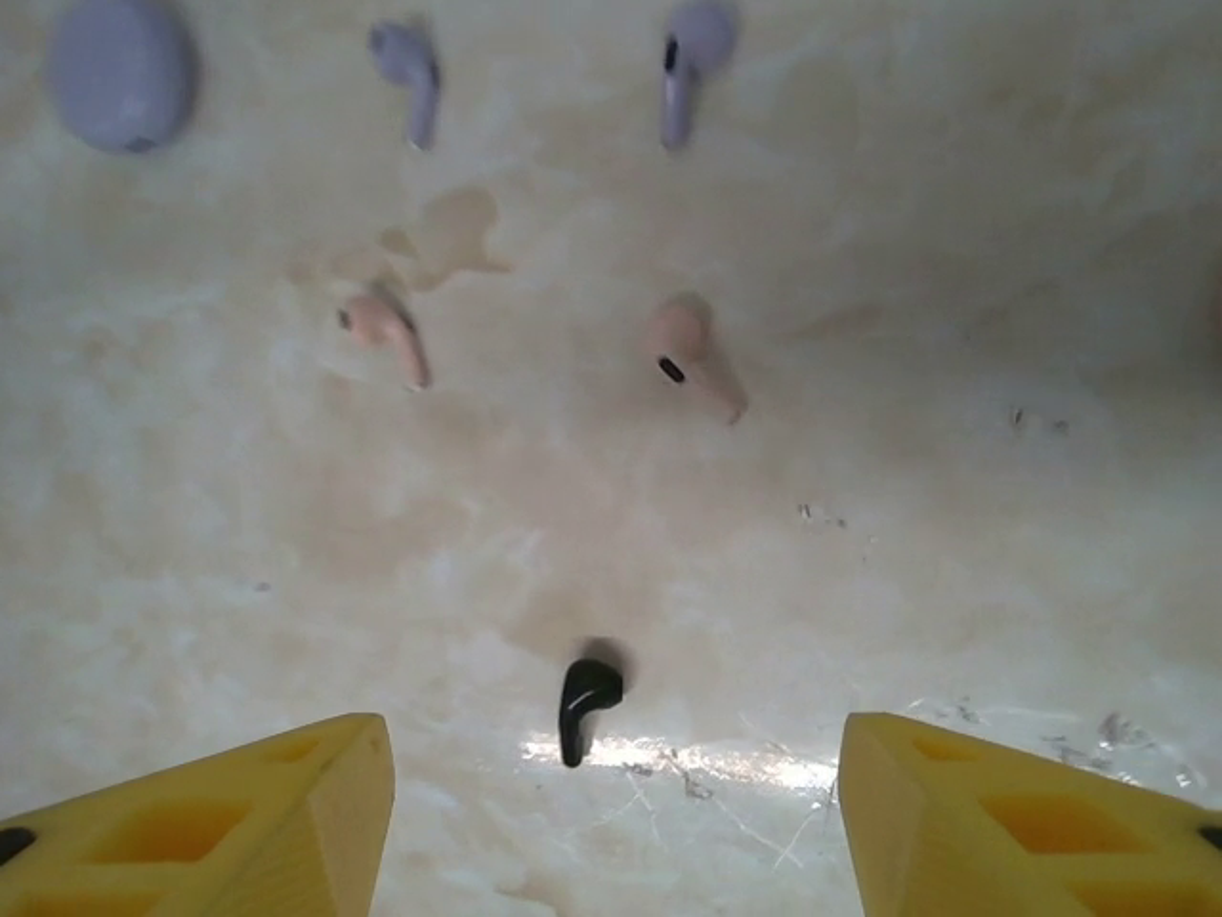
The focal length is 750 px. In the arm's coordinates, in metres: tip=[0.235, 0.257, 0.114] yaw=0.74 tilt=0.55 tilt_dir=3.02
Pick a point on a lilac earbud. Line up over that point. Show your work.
Lilac earbud: at (401, 48)
Spot straight below the gripper: (765, 588)
Error right in the picture ≈ -0.097 m
Error up in the picture ≈ 0.146 m
Picture right, in the arm's axes = (cos(yaw), sin(yaw)) = (cos(0.74), sin(0.74)) = (0.738, 0.674)
Picture up, in the arm's axes = (-sin(yaw), cos(yaw)) = (-0.674, 0.738)
Move = error right * picture right + error up * picture up = -0.097 * (0.738, 0.674) + 0.146 * (-0.674, 0.738) = (-0.170, 0.042) m
New position = tip + move = (0.235, 0.257) + (-0.170, 0.042) = (0.065, 0.299) m
Length of the move = sqrt((-0.170)^2 + 0.042^2) = 0.175 m
Lined up to begin with (within 0.02 m)? 0.175 >= 0.02, so no
